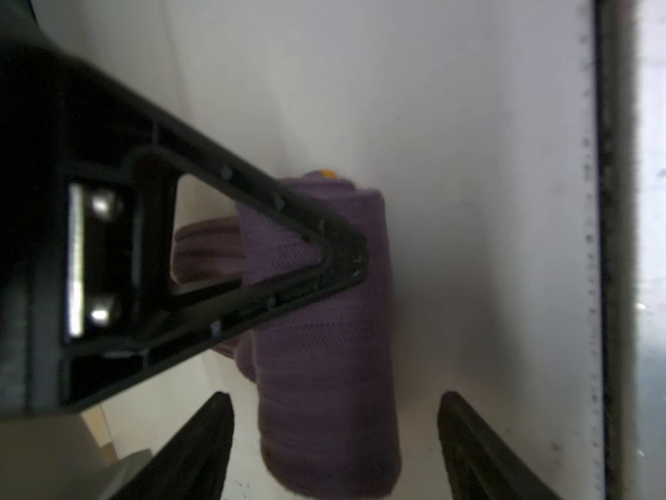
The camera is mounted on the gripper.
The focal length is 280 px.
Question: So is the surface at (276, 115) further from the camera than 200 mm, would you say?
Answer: nope

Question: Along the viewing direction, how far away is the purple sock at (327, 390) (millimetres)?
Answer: Its depth is about 87 mm.

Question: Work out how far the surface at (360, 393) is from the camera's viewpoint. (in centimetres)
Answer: Looks like 8.7 cm.

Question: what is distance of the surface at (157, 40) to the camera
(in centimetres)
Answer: It's roughly 16.0 cm from the lens.

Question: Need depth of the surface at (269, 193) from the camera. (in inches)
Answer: Looks like 3.0 in.

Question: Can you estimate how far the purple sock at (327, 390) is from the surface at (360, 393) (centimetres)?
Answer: ~1.0 cm

